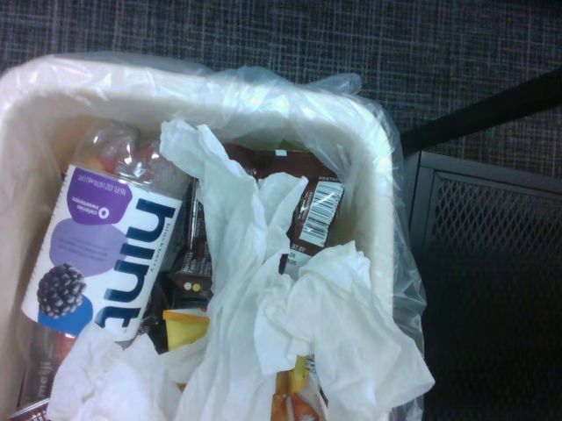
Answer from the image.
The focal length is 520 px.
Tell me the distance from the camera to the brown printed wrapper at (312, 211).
13.3 inches
